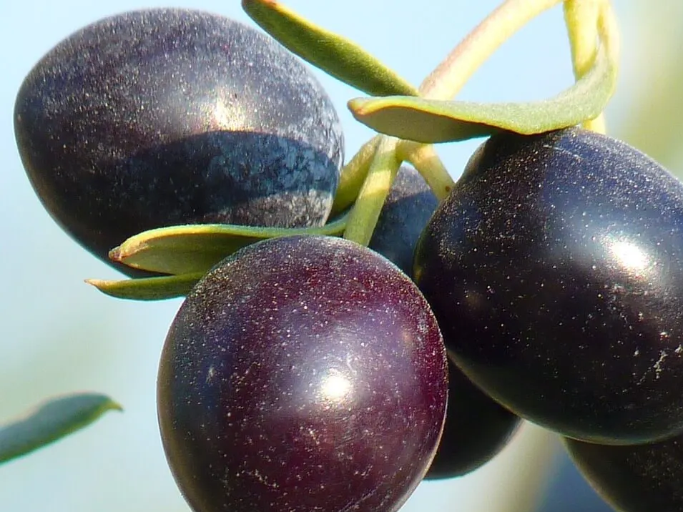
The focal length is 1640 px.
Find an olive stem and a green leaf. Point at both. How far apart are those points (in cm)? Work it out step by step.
Olive stem: pixel (372, 192), depth ≈ 9.4 cm
Green leaf: pixel (489, 114), depth ≈ 8.7 cm
Offset in the image plane ≈ 0.7 cm
Depth offset = 9.4 − 8.7 = 0.7 cm
Total distance = √(offset in the image plane² + depth offset²) = √(0.7² + 0.7²) = 1.0 cm
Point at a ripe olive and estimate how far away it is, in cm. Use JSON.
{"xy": [176, 130], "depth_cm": 9.8}
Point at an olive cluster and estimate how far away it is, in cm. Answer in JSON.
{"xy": [438, 310], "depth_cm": 9.2}
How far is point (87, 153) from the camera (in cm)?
9.8
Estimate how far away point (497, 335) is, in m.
0.089
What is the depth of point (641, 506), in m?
0.104
